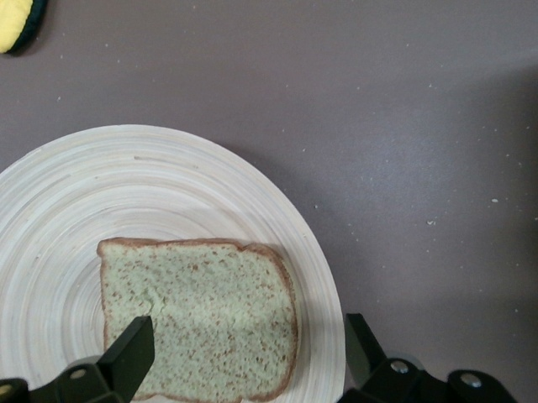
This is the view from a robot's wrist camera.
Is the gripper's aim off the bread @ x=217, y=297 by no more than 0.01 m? no
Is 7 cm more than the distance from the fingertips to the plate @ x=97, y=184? no
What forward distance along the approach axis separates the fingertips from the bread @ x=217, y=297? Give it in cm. Looks like 4.9 cm.
